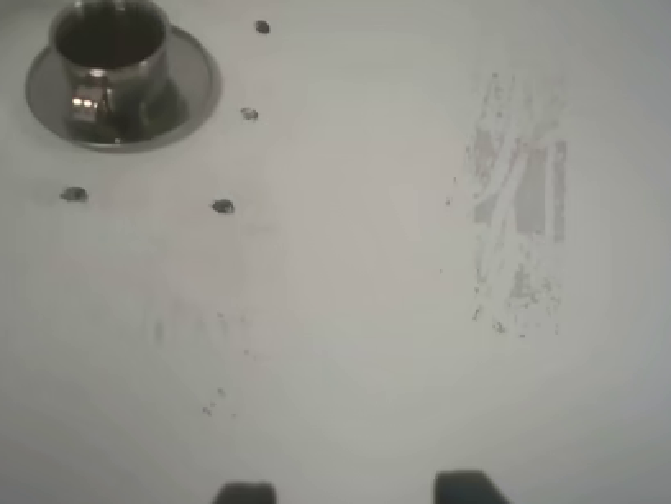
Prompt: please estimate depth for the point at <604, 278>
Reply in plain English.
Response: The camera is separated from the point at <604, 278> by 43.7 centimeters.

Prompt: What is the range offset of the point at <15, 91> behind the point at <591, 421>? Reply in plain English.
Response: The point at <15, 91> sits deeper in the scene than the point at <591, 421>, by 10.6 centimeters.

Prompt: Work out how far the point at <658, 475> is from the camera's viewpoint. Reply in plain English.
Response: The point at <658, 475> has a depth from the camera of 38.0 centimeters.

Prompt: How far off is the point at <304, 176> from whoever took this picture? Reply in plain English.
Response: From the viewpoint of this photo, the point at <304, 176> is 47.0 centimeters away.

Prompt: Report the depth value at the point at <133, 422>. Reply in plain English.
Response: From the viewpoint of this photo, the point at <133, 422> is 38.6 centimeters away.

